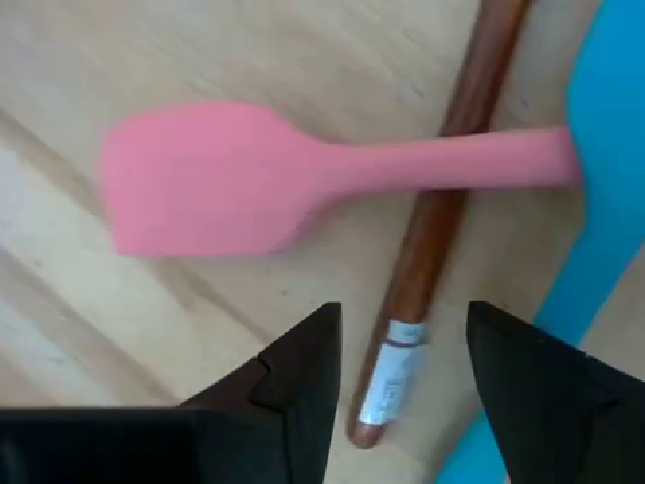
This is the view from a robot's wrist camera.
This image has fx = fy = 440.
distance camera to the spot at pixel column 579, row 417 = 57mm
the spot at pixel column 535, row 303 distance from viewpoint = 105mm
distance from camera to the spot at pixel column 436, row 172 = 92mm
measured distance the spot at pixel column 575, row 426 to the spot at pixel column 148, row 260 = 131mm
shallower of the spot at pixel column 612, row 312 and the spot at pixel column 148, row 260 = the spot at pixel column 612, row 312
